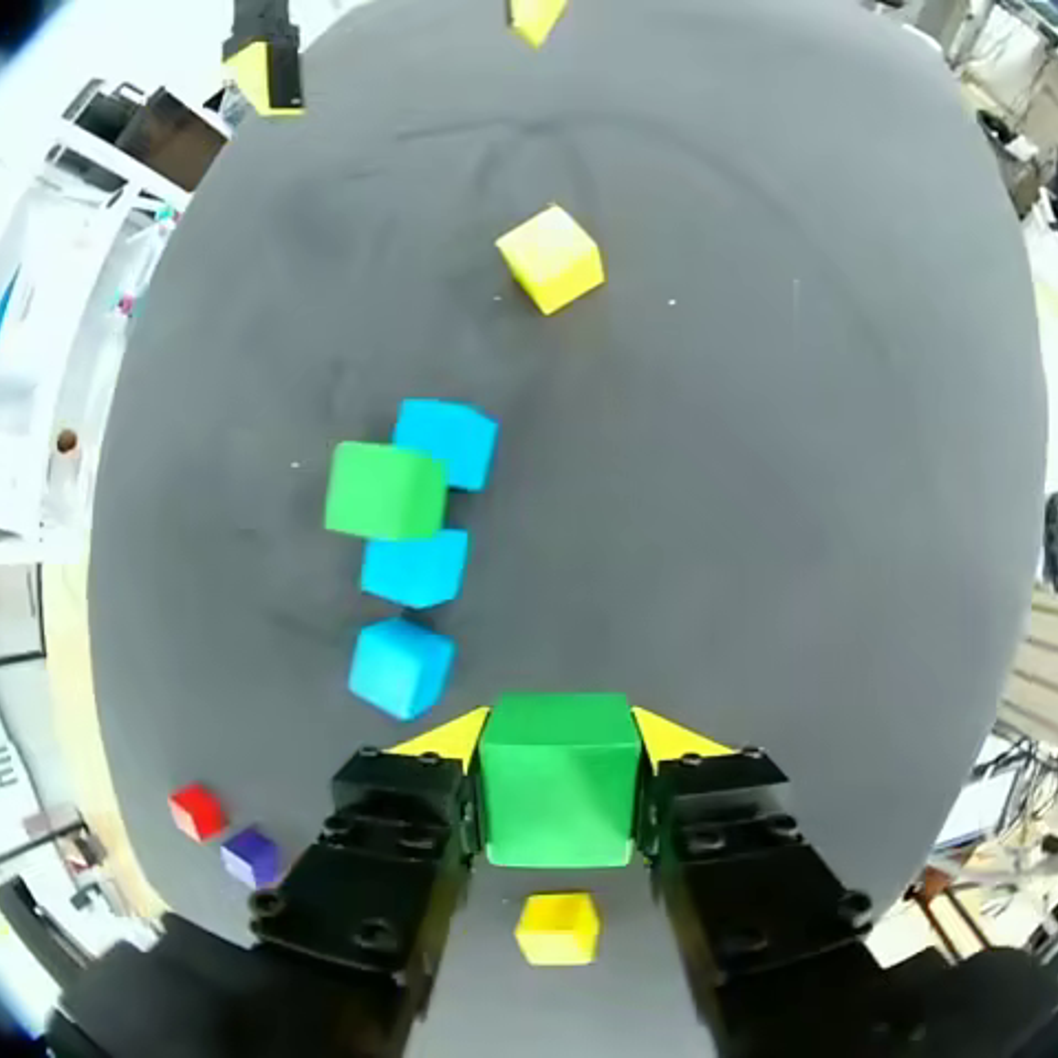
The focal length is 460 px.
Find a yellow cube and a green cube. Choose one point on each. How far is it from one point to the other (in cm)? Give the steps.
Yellow cube: at (554, 258), depth ≈ 15.7 cm
Green cube: at (384, 486), depth ≈ 13.7 cm
Offset across the image ≈ 10.6 cm
Depth offset = 15.7 - 13.7 = 2.0 cm
Straight-line distance = √(offset across the image² + depth offset²) = √(10.6² + 2.0²) = 10.8 cm
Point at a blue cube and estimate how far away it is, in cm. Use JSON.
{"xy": [446, 430], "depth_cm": 16.4}
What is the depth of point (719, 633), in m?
0.177
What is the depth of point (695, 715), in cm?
17.9
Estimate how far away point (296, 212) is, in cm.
21.7
